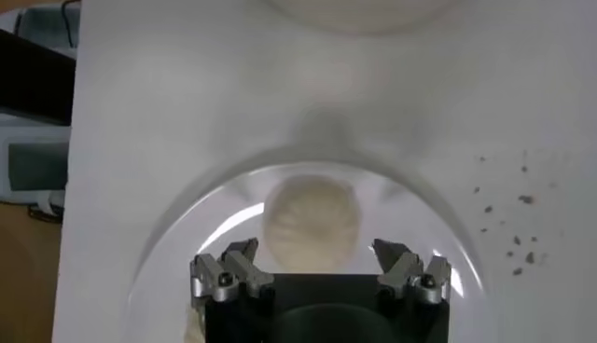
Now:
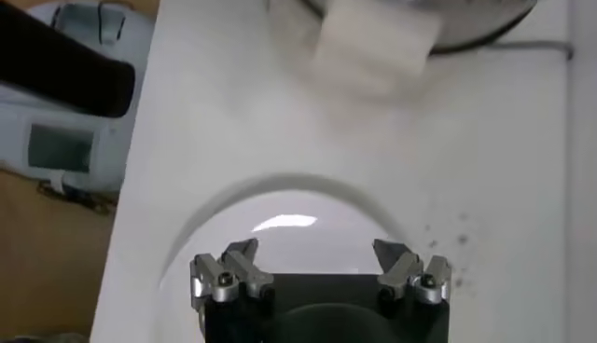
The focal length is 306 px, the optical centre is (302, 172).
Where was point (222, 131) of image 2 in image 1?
[189, 101]
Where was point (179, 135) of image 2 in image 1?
[134, 114]
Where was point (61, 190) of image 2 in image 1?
[50, 212]
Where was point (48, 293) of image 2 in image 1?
hidden
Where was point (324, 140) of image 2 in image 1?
[323, 94]
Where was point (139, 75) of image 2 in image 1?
hidden
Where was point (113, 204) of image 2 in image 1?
hidden
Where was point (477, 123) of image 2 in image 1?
[524, 44]
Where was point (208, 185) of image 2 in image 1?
[179, 172]
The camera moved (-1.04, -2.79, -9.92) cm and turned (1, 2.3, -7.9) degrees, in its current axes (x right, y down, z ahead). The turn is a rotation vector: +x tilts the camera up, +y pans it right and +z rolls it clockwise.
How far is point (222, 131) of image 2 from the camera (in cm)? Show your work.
Same point in image 1: (189, 101)
Lens distortion: small
Without the rotation = (189, 101) rotated by (-1, -2.3, 7.9) degrees = (186, 90)
Shift in y = 90 - 131 = -41 px
Pixels from centre = 90 - 172 = -82 px
Depth = (focal length · move down - pixels from centre · move ahead) / shift = (306 · (-2.79) - (-82) · (-9.92)) / (-41) = (-853.74 - 813.44) / (-41) = -1667.18 / (-41) = 40.7 cm
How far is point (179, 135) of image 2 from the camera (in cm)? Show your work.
Same point in image 1: (134, 114)
Lens distortion: small
Without the rotation = (134, 114) rotated by (-1, -2.3, 7.9) degrees = (128, 94)
Shift in x = 128 - 179 = -51 px
Pixels from centre = 128 - 302 = -174 px
Depth = (focal length · move right - pixels from centre · move ahead) / shift = (306 · (-1.04) - (-174) · (-9.92)) / (-51) = (-318.24 - 1726.08) / (-51) = -2044.32 / (-51) = 40.1 cm
